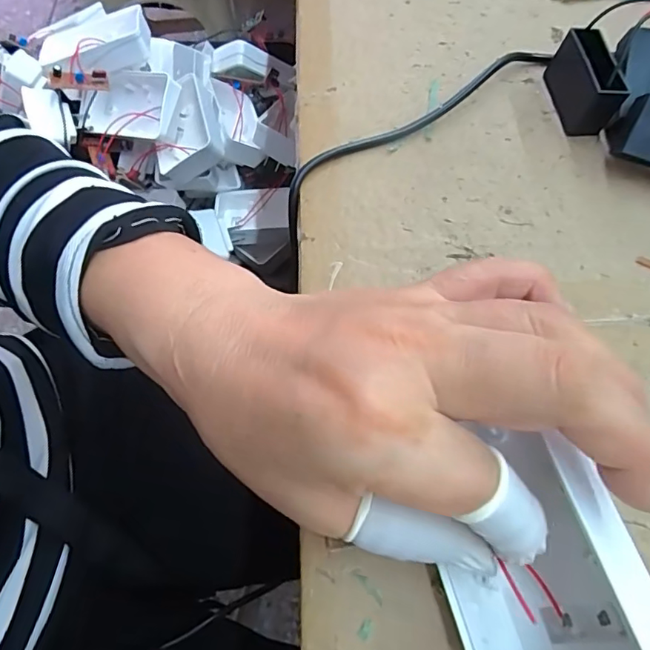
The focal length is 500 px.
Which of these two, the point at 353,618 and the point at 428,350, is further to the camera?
the point at 353,618

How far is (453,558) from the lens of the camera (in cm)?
15.4

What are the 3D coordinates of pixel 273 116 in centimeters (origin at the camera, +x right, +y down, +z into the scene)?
(-5.2, -21.2, 49.4)

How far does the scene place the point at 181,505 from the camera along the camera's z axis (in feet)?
1.229

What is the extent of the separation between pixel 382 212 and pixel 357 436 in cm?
14.7

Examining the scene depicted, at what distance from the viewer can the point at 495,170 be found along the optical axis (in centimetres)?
25.5

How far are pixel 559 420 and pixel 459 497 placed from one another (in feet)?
0.097

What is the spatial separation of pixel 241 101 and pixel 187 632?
0.480 meters

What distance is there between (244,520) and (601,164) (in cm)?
32.9

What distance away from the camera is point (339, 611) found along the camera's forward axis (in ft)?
0.590

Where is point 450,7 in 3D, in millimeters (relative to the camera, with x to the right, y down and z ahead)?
(79, -201, 306)

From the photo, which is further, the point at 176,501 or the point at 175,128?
the point at 175,128

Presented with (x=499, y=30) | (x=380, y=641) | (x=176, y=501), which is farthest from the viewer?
(x=176, y=501)

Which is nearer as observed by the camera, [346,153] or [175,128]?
[346,153]

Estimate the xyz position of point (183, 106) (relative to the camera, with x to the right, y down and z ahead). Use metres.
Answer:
(-0.131, -0.203, 0.449)

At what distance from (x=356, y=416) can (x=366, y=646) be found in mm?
102

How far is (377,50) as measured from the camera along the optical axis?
0.291 metres

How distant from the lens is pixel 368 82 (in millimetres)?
280

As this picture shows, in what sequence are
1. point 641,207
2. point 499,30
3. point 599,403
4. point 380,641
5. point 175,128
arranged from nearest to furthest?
point 599,403 → point 380,641 → point 641,207 → point 499,30 → point 175,128

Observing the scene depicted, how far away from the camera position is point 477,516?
12.8cm

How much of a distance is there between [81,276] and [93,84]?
299 millimetres

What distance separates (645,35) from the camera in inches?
9.75

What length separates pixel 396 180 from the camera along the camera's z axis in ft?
0.818
